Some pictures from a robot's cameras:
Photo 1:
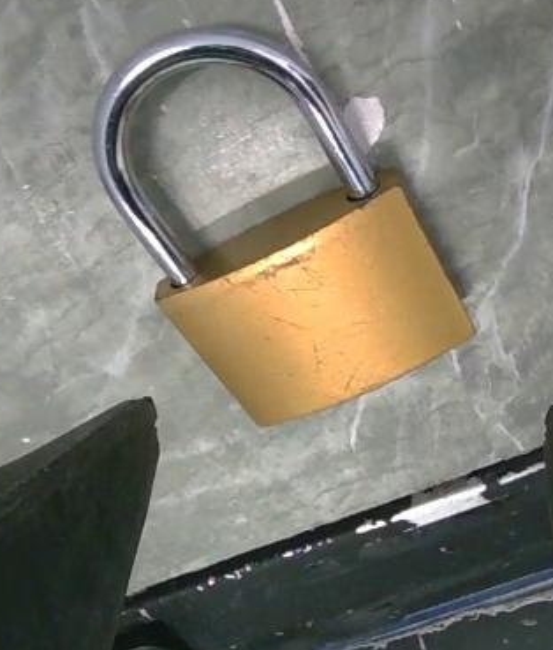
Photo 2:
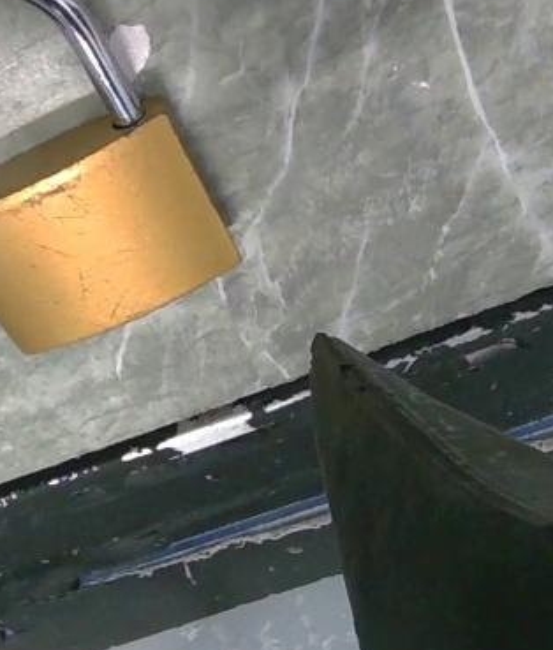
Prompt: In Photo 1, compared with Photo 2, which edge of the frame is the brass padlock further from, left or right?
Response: left

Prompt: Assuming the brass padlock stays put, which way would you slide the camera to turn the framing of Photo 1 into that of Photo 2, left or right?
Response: right

